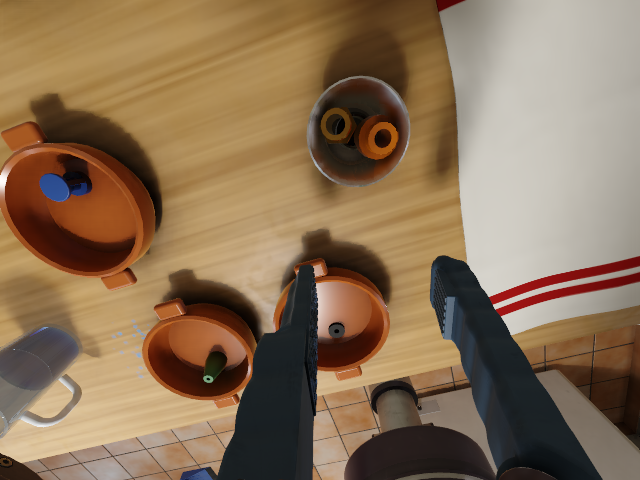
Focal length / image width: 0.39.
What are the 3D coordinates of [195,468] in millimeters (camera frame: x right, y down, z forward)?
(-880, 1615, 1888)

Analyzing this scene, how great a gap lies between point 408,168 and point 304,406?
0.21 metres

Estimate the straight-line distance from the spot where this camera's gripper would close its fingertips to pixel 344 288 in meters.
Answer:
0.09

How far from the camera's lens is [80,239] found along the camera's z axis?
0.27 metres

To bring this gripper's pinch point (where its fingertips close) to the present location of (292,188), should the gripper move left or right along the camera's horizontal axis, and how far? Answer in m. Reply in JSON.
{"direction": "left", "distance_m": 0.024}

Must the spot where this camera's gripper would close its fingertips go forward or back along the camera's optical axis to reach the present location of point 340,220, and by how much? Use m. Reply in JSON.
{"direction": "forward", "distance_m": 0.065}

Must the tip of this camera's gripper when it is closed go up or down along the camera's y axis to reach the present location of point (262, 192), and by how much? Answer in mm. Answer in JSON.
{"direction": "up", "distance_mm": 79}

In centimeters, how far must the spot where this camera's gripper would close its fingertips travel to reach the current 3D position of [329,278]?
5.2

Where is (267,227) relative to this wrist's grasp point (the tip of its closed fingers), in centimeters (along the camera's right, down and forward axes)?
(-5.0, -4.6, 6.8)

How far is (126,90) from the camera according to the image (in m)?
0.23

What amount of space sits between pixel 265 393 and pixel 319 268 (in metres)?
0.16

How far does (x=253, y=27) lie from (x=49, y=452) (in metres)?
0.63

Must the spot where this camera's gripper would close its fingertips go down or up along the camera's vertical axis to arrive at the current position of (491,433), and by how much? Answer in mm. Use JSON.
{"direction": "down", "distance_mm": 38}

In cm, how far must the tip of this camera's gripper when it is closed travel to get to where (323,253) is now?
8.1

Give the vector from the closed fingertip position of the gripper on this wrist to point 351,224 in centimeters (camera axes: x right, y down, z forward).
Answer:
(3.4, -4.9, 6.7)

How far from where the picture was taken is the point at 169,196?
10.14 inches

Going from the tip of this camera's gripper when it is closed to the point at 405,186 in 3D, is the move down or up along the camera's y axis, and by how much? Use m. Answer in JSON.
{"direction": "up", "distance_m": 0.085}

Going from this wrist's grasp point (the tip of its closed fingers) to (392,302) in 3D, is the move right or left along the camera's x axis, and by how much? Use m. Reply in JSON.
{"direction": "right", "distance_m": 0.084}

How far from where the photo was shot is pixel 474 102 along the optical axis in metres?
0.23

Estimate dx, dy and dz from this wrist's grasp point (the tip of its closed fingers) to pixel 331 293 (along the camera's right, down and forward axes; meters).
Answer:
(0.015, 0.024, 0.089)
